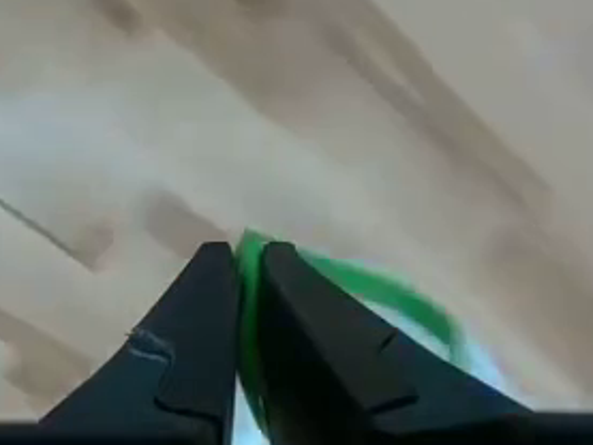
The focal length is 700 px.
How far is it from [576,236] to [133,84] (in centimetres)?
20.6

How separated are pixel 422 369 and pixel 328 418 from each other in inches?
0.41

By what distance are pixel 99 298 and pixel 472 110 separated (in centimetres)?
16.7

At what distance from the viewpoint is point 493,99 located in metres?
0.293

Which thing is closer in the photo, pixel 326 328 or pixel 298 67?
pixel 326 328

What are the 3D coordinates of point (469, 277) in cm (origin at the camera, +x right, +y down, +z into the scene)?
(7.3, 2.3, 31.9)

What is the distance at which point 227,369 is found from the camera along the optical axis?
2.71 inches

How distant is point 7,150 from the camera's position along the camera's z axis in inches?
9.42

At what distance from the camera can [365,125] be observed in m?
0.279

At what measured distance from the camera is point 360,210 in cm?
29.2

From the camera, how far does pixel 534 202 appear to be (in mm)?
315

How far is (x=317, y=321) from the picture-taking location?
0.264 ft

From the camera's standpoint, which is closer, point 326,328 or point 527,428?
point 527,428

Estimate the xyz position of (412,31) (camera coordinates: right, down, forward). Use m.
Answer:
(0.043, -0.074, 0.272)

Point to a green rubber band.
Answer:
(367, 287)

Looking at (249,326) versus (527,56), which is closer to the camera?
(249,326)

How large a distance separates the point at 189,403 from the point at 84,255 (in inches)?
8.40

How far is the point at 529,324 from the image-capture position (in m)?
0.337
